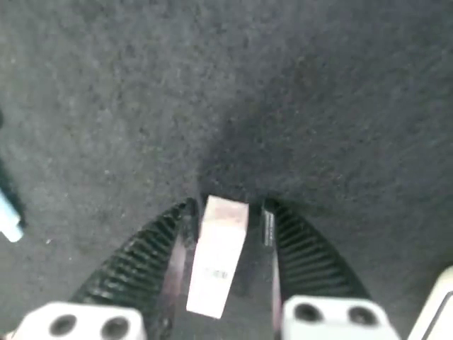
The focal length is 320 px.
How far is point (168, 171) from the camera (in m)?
0.118
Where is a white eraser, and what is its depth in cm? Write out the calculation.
Pixel: (225, 219)
Opposite edges: (195, 252), (237, 262)
Apparent span = sqrt((237 - 195)^2 + (262 - 252)^2) = 43 px
Physical span ≈ 1.6 cm
Distance from the camera = focal length * physical span / apparent span = 320 * 1.6 / 43 = 11.9 cm
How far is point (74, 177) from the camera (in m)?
0.127
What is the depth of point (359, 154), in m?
0.102
